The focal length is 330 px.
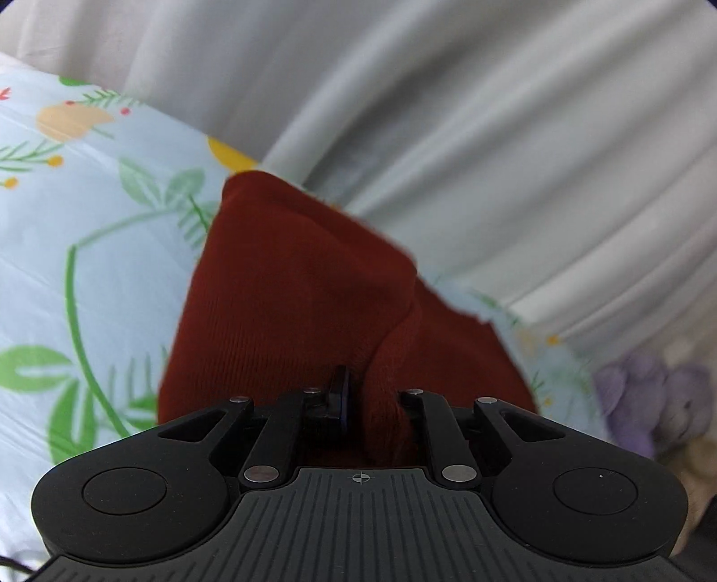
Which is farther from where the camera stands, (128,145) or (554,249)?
(554,249)

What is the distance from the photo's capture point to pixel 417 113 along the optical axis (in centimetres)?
32.4

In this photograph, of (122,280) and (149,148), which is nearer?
(122,280)

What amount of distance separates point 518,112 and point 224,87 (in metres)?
0.318

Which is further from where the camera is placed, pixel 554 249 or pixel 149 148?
pixel 554 249

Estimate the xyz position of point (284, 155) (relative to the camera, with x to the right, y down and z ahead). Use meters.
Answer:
(-0.076, -0.145, 0.313)

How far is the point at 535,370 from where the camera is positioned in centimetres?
42.2

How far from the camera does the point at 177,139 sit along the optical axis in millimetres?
248

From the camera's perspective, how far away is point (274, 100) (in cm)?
29.5

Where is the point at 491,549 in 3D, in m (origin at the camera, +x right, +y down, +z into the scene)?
(0.021, 0.040, 0.039)

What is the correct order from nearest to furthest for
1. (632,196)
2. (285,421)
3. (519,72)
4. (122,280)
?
(285,421) → (122,280) → (519,72) → (632,196)

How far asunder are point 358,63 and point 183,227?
200mm

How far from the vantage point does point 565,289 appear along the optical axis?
1.715 ft

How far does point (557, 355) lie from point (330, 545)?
1.834 feet

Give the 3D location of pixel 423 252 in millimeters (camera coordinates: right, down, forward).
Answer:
(93, -67, 476)

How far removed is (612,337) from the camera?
656 millimetres

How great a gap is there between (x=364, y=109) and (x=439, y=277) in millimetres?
219

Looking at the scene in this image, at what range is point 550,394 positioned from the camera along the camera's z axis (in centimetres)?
41.8

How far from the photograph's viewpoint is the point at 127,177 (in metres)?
0.196

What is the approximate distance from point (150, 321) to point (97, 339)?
1.38 inches

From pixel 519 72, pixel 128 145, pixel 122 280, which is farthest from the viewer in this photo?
pixel 519 72

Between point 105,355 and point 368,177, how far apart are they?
33.6cm

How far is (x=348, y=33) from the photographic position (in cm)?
24.4
